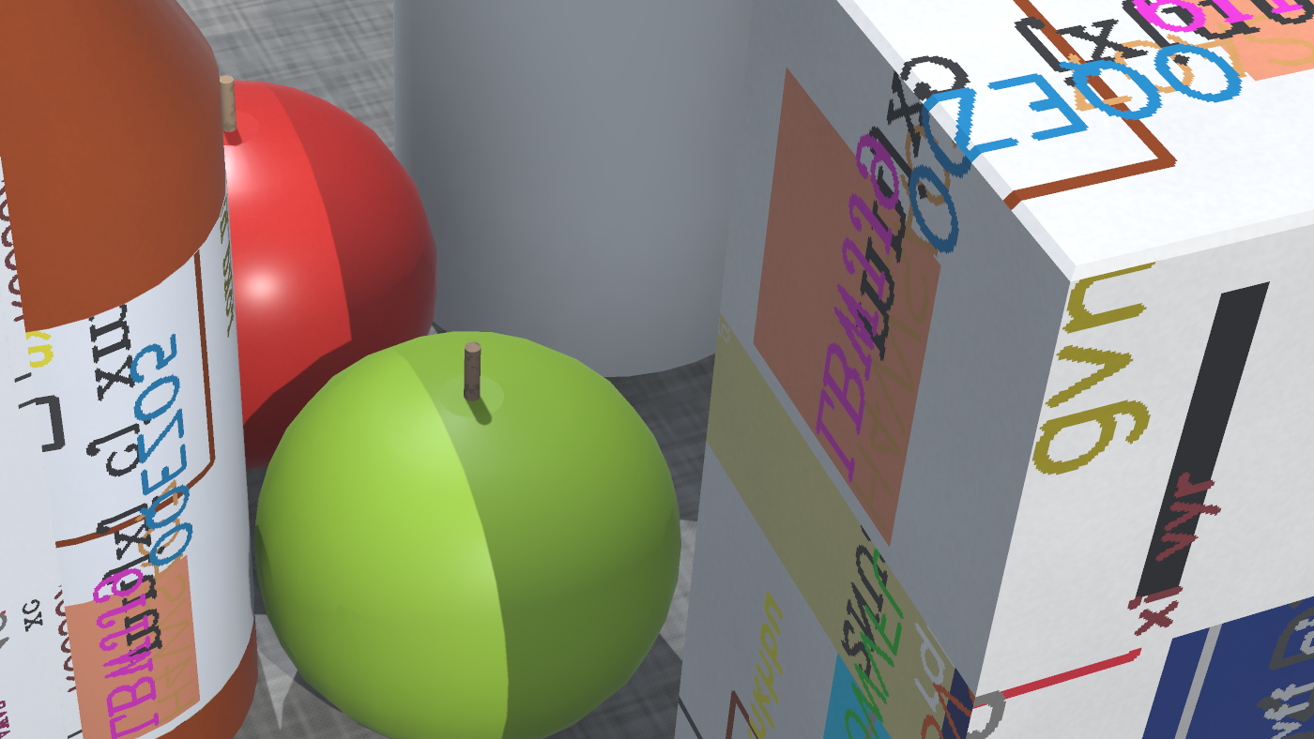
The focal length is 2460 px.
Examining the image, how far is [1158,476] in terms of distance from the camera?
21.2 centimetres

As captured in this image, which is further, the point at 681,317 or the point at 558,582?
the point at 681,317

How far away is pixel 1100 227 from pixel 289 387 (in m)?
0.25

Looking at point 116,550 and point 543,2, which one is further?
point 543,2

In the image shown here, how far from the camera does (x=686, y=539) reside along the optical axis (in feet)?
1.48

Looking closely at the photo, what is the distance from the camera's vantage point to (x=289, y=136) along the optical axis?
0.43 meters

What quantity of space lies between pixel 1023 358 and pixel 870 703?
5.8 centimetres

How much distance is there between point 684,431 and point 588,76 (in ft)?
0.25

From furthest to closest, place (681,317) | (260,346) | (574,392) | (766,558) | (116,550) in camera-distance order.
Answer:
(681,317) → (260,346) → (574,392) → (116,550) → (766,558)

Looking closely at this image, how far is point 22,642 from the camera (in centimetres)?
29.3

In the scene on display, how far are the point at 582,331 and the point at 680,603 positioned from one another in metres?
0.06

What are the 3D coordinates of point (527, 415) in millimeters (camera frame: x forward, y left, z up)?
(381, 20, -7)

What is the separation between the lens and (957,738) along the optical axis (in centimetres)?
22.8

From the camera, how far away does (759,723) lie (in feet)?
0.91

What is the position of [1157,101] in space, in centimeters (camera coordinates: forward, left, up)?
(20.7, -4.2, 2.3)

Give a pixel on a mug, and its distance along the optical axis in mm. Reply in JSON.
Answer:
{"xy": [575, 168], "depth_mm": 450}

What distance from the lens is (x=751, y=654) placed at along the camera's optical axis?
0.27 m

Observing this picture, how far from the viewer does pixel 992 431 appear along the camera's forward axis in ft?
0.68
